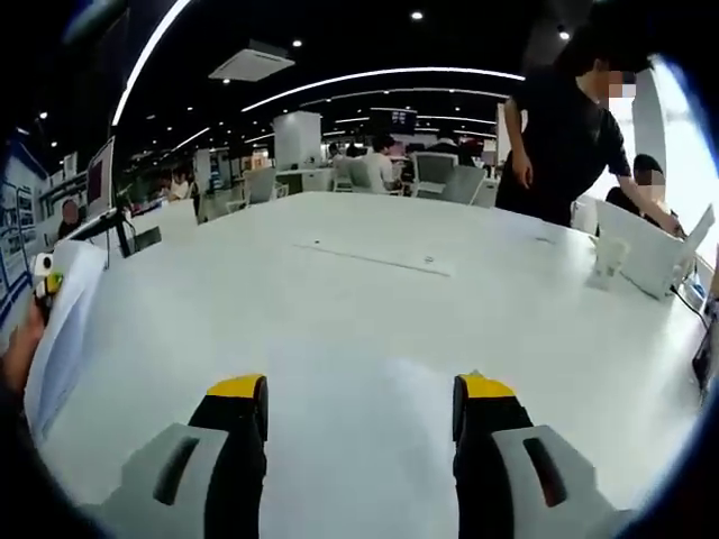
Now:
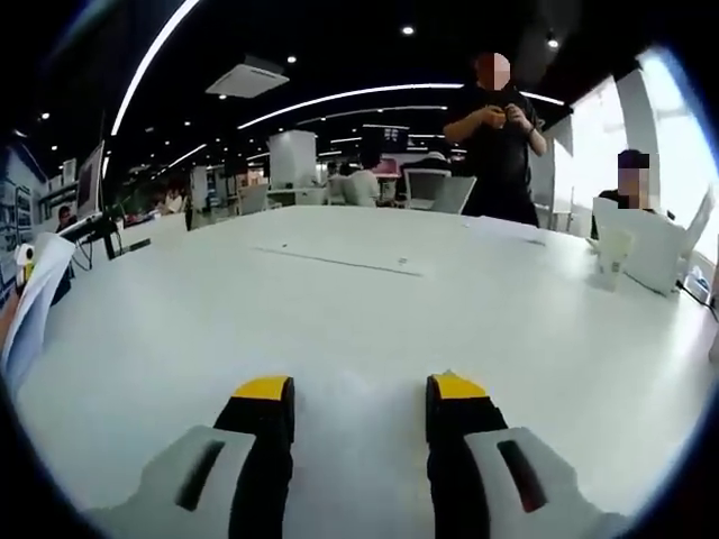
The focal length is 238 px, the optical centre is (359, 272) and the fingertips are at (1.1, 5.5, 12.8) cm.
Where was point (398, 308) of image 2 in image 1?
[425, 310]
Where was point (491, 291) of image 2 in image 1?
[505, 292]
